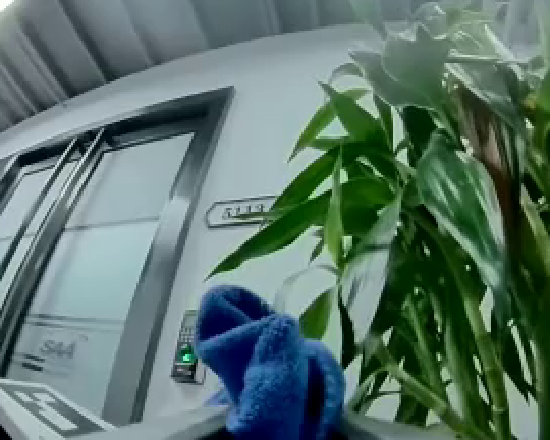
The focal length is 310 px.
Question: Is it the cloth @ (267, 434) or the spot at (168, 245) that's farther from the camera?
Answer: My answer is the spot at (168, 245).

Question: Is it the spot at (137, 202) or the spot at (141, 115) that's farther from the camera?
Answer: My answer is the spot at (141, 115).

Question: Is it the spot at (129, 247) or the spot at (80, 326) that's farther from the camera?
Answer: My answer is the spot at (129, 247).

Question: Is it the spot at (49, 129) or the spot at (522, 137) that's farther from the camera?
Answer: My answer is the spot at (49, 129).

